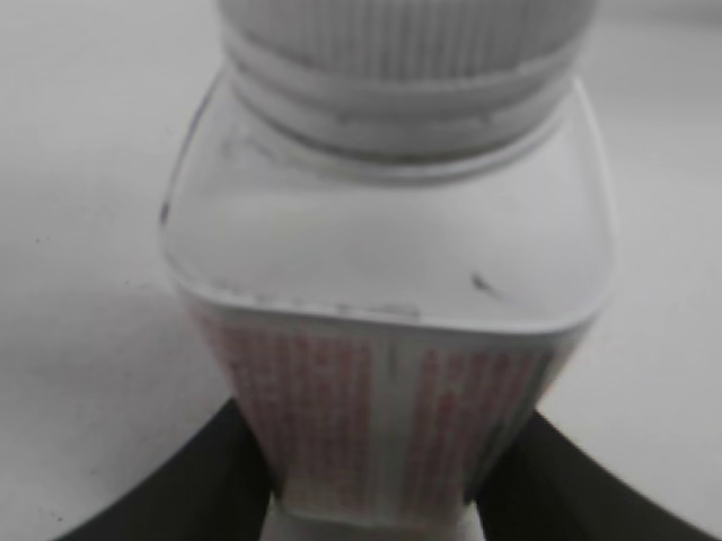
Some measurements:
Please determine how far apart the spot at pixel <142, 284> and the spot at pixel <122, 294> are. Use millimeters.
6 millimeters.
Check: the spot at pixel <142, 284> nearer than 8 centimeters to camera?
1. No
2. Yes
1. No
